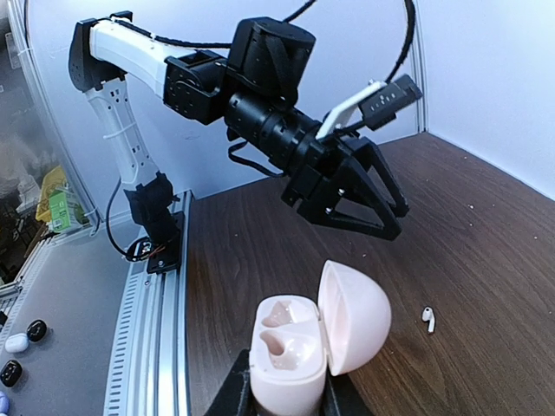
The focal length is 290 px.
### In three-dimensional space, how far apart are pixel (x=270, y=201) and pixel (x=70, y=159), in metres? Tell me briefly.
Straight-line distance, pixel (x=270, y=201) to pixel (x=70, y=159): 0.544 m.

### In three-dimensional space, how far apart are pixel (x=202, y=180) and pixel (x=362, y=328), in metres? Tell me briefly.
Straight-line distance, pixel (x=202, y=180) to pixel (x=362, y=328): 0.749 m.

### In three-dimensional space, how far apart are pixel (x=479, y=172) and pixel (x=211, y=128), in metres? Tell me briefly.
Straight-line distance, pixel (x=479, y=172) to pixel (x=211, y=128): 0.650 m.

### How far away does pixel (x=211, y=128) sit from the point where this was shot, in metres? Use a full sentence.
The range from the camera to pixel (x=211, y=128) is 0.710 m.

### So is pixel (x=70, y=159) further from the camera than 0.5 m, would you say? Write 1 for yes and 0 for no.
1

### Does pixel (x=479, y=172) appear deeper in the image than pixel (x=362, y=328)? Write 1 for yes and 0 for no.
1

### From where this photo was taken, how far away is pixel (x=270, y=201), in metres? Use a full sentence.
Pixel (x=270, y=201) appears at a camera distance of 0.637 m.

